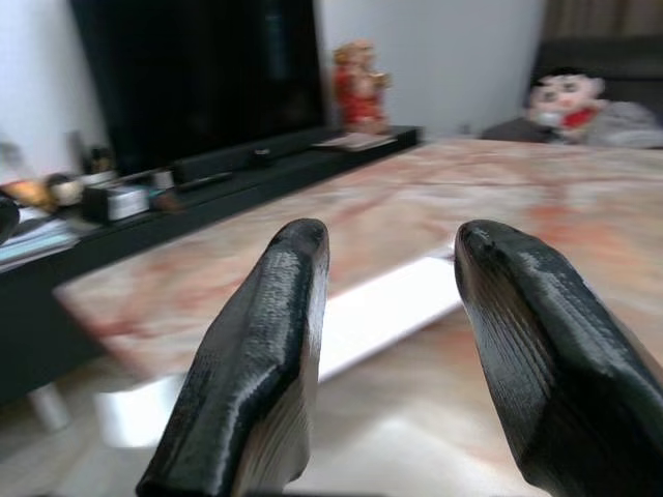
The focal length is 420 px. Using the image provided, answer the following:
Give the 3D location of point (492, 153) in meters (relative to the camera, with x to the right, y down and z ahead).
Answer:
(0.339, -0.179, 0.879)

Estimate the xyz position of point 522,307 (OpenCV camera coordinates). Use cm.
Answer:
(3.0, 1.1, 6.5)

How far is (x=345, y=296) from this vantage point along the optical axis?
31.8 cm

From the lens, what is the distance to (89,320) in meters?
0.390

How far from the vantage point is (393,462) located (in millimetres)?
226

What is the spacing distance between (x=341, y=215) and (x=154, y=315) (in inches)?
10.99

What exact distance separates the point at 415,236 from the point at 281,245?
0.426 metres

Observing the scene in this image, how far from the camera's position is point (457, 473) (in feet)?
0.707

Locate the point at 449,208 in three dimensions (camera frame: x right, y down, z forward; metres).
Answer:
(0.158, -0.041, 0.561)

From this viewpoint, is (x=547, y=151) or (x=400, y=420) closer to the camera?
(x=400, y=420)

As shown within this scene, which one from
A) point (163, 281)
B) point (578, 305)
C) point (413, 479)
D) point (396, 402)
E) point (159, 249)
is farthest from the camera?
point (159, 249)

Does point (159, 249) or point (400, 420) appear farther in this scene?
point (159, 249)

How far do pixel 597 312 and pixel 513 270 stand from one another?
0.54 inches

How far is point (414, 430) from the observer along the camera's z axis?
0.243 meters

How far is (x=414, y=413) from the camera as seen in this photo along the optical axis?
0.831ft

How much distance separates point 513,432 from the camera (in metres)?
0.073

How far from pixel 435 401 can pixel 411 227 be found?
28.4cm

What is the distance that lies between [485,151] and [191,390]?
924 millimetres

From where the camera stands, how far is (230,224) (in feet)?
1.958

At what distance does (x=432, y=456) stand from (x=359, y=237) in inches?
11.89

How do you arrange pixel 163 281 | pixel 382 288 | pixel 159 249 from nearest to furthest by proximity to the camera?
1. pixel 382 288
2. pixel 163 281
3. pixel 159 249

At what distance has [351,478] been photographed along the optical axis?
0.219 meters

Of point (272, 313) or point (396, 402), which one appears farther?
point (396, 402)
